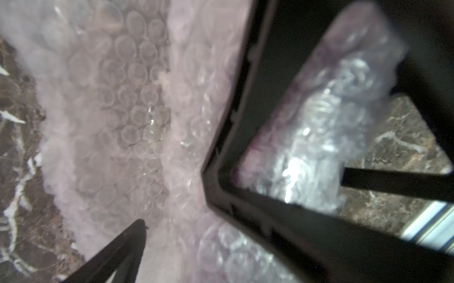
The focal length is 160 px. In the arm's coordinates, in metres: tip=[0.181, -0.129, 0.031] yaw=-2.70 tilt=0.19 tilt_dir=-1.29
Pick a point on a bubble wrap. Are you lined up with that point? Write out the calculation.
Bubble wrap: at (118, 110)
Going straight down, the gripper lands at: (221, 206)
Error right in the picture: about -0.061 m
Error up in the picture: about 0.065 m
Picture right, in the arm's axes = (cos(yaw), sin(yaw)) = (cos(-2.70), sin(-2.70)) = (-0.904, -0.427)
Picture up, in the arm's axes = (-sin(yaw), cos(yaw)) = (0.427, -0.904)
Move = error right * picture right + error up * picture up = -0.061 * (-0.904, -0.427) + 0.065 * (0.427, -0.904) = (0.083, -0.033) m
Goal = tip + move = (0.181, -0.129) + (0.083, -0.033) = (0.264, -0.162) m
Distance to move = sqrt(0.083^2 + (-0.033)^2) = 0.089 m
Lined up (within 0.02 m)? 0.089 >= 0.02, so no
